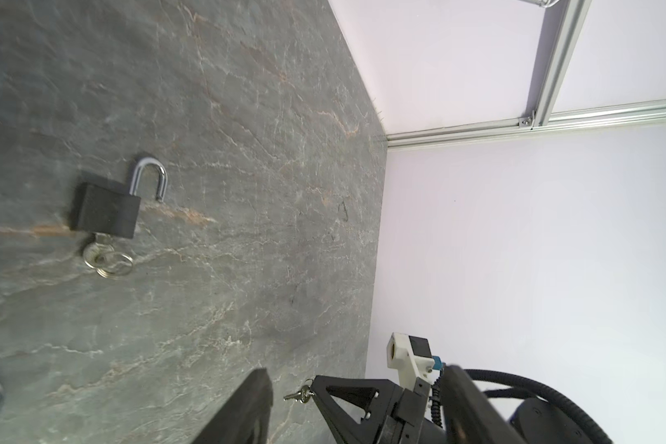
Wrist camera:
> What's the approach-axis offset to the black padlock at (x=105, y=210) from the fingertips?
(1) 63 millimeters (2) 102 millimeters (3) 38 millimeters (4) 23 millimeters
2
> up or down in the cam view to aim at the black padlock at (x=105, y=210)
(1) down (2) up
2
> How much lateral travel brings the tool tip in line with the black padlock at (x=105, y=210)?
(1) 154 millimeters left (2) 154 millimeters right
1
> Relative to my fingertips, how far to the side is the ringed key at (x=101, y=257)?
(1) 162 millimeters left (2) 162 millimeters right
1
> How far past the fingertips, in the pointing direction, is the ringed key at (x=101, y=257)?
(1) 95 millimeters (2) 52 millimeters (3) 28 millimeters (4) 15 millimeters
1
